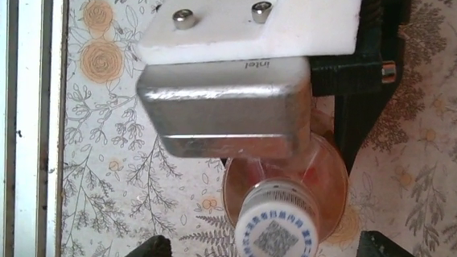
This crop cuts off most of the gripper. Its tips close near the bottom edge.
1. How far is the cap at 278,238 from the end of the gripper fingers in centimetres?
0.9 cm
